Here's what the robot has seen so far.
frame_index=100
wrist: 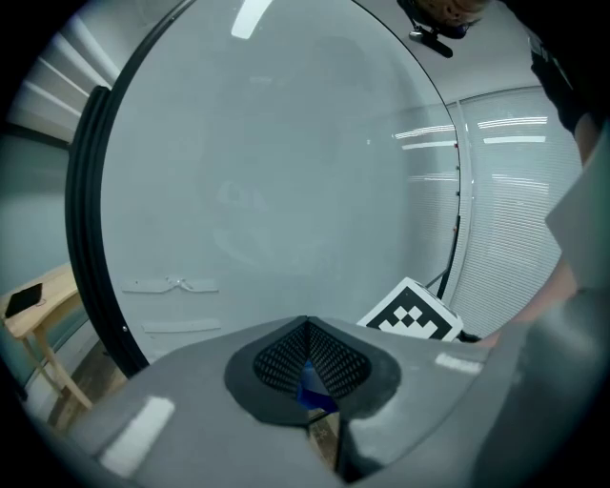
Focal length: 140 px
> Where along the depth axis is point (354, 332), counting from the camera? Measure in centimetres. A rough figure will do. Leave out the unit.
8
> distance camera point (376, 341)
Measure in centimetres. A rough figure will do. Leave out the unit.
6
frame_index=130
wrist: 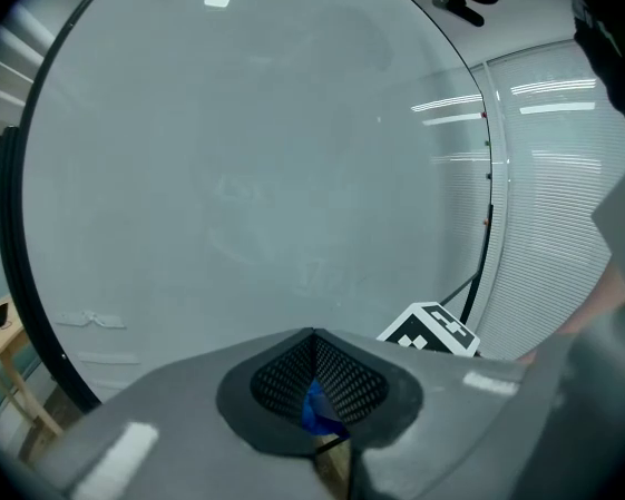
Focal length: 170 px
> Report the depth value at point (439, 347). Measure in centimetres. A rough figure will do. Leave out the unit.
11
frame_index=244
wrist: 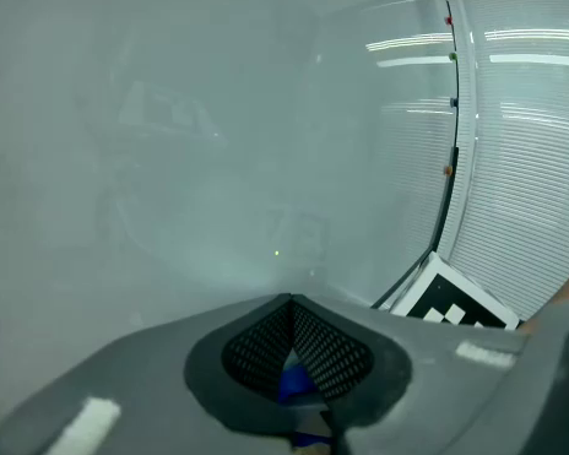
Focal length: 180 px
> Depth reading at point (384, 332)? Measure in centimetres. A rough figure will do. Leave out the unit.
6
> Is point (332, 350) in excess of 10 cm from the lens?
No
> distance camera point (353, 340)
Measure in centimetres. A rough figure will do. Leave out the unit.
6
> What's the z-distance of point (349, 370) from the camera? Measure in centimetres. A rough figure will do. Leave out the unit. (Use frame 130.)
7
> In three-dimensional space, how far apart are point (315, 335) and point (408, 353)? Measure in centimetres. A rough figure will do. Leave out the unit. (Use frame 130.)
5
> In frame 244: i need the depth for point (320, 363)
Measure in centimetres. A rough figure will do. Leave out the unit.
8
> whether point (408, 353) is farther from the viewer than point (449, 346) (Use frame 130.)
No
